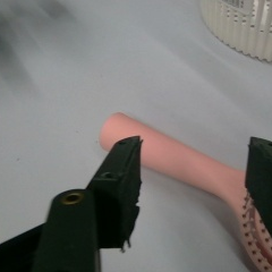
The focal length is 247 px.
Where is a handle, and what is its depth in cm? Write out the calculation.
Location: (174, 154)
Opposite edges: (103, 124), (243, 195)
Size in the image = √((243 − 103)² + (195 − 124)²) = 157 px
Physical size ≈ 10.4 cm
Distance from the camera = focal length × physical size ÷ size in the image = 247 × 10.4 ÷ 157 = 16.4 cm
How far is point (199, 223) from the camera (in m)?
0.160
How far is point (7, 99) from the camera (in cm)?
24.3
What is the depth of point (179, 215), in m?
0.164
